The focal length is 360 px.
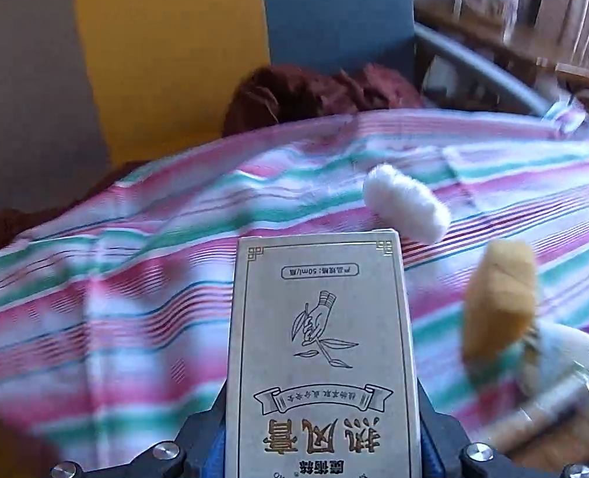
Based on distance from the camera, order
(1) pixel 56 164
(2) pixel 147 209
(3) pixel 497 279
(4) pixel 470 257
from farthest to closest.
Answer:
(1) pixel 56 164
(2) pixel 147 209
(4) pixel 470 257
(3) pixel 497 279

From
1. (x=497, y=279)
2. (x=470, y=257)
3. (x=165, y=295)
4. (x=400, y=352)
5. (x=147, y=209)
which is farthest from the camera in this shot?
(x=147, y=209)

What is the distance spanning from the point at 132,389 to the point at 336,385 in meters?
0.17

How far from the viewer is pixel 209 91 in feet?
2.33

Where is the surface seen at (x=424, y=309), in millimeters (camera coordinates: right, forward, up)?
(90, 235, -48)

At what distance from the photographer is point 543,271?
0.844ft

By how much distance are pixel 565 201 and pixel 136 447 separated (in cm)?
45.9

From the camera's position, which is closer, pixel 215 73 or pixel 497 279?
pixel 497 279

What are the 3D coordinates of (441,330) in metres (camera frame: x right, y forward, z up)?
(0.100, 0.224, -0.061)

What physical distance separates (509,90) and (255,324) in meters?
0.70

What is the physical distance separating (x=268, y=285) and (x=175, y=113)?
71.2cm

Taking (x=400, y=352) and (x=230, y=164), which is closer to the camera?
(x=400, y=352)

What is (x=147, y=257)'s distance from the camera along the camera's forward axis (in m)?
0.26

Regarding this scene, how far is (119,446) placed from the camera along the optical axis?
16.9cm

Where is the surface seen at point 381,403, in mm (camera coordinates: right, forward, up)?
(23, 86, -43)

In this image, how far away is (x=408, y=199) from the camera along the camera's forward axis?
0.26 m

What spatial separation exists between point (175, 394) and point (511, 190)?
14.17 inches

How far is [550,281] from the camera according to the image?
25.1 centimetres

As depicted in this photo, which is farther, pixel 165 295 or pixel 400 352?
pixel 165 295

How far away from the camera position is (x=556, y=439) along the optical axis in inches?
5.23

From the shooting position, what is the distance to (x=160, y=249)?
0.27 meters

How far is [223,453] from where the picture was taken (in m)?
0.08

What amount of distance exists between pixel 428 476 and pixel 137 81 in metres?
0.78
